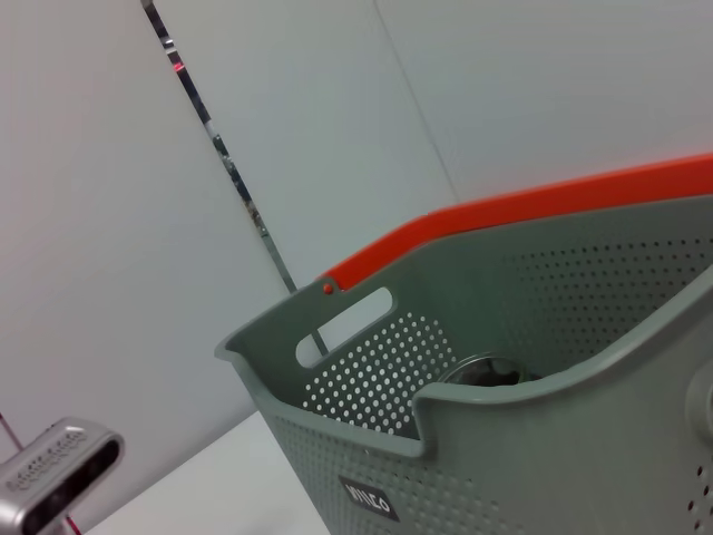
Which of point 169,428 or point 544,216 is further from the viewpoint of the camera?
point 169,428

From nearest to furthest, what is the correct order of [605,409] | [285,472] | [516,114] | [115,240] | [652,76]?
[605,409] → [652,76] → [516,114] → [285,472] → [115,240]

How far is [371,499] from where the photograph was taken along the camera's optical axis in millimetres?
409

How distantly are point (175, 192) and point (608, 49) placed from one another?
626 mm

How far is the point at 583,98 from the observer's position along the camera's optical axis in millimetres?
481

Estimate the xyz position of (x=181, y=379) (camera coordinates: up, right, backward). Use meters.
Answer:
(-0.149, -0.247, -0.919)

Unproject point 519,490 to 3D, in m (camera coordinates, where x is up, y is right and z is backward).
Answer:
(-0.094, 0.066, -0.288)

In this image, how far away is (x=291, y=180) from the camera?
0.86 m

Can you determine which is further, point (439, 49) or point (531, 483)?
point (439, 49)

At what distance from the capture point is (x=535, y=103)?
518 millimetres

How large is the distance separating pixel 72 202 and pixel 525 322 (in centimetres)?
58.1

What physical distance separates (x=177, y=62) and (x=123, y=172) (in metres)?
0.17

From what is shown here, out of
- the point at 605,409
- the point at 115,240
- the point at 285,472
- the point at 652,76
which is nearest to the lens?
the point at 605,409

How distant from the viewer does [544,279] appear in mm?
569

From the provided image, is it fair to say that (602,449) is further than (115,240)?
No

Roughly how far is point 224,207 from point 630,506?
0.76 m

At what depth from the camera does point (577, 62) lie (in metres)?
0.47

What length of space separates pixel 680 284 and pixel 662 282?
0.01 m

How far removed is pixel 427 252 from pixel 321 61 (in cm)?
23.5

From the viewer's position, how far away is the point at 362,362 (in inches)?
24.31

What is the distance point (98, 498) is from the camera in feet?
2.86

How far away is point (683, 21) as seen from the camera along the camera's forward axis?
39.9 cm

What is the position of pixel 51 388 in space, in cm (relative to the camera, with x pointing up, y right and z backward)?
(-14.7, -38.6, -84.5)
